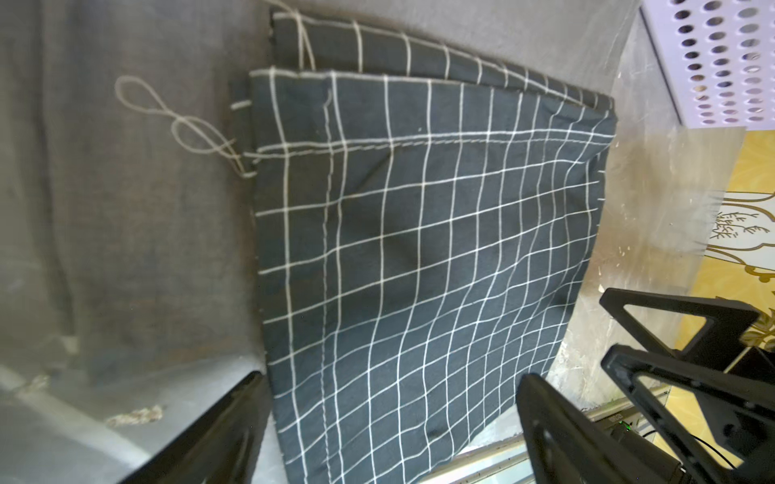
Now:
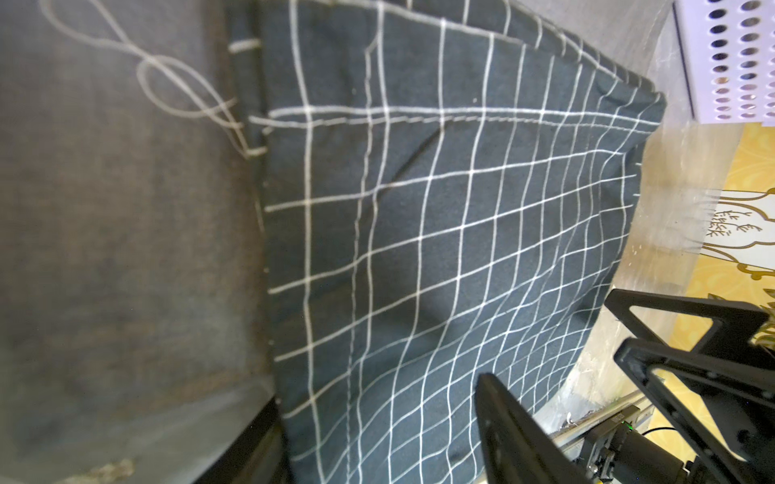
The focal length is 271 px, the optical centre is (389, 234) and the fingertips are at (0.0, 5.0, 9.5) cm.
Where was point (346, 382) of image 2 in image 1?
[320, 347]
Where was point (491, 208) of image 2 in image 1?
[445, 212]
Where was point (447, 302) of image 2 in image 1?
[410, 290]
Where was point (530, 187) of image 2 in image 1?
[484, 194]
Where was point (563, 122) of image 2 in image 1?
[512, 139]
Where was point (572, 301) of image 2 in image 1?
[542, 295]
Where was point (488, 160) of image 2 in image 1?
[438, 174]
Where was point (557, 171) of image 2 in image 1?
[512, 180]
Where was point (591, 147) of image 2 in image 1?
[549, 158]
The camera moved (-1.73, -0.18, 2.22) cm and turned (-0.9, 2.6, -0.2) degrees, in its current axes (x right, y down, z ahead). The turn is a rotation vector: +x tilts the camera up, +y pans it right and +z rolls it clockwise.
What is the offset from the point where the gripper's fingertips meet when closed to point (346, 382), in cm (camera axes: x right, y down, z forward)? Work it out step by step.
Same point in image 1: (320, 347)
Lens distortion: small
With the camera's turn undone = (320, 347) rotated by (0.9, -2.6, 0.2) degrees = (307, 343)
Disparity in x = 307 − 346 = -39 px
Pixels from centre = 307 − 389 = -82 px
Depth = (focal length × move right − pixels from centre × move ahead) ÷ disparity = (271 × (-1.73) − (-82) × 2.22) ÷ (-39) = (-468.83 − (-182.04)) ÷ (-39) = -286.79 ÷ (-39) = 7.4 cm
Right of the camera ≈ -1.2 cm
Down from the camera ≈ 3.8 cm
From the fingertips = (right, down, depth) − fingertips = (-1.2, 3.8, 7.4) − (0.0, 5.0, 9.5) = (-1.2, -1.2, -2.1) cm
If I closed now, would that point be between the fingertips? no
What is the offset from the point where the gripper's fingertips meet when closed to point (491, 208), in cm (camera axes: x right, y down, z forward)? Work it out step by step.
Same point in image 1: (445, 212)
Lens distortion: small
With the camera's turn undone = (445, 212) rotated by (0.9, -2.6, 0.2) degrees = (432, 208)
Disparity in x = 432 − 491 = -59 px
Pixels from centre = 432 − 389 = 43 px
Depth = (focal length × move right − pixels from centre × move ahead) ÷ disparity = (271 × (-1.73) − 43 × 2.22) ÷ (-59) = (-468.83 − 95.46) ÷ (-59) = -564.29 ÷ (-59) = 9.6 cm
Right of the camera = (x − centre x) × depth ÷ focal length = (491 − 389) × 9.6 ÷ 271 = 3.6 cm
Down from the camera = (y − centre y) × depth ÷ focal length = (208 − 234) × 9.6 ÷ 271 = -0.9 cm
From the fingertips = (right, down, depth) − fingertips = (3.6, -0.9, 9.6) − (0.0, 5.0, 9.5) = (3.6, -5.9, 0.1) cm
If I closed now, would that point be between the fingertips? no
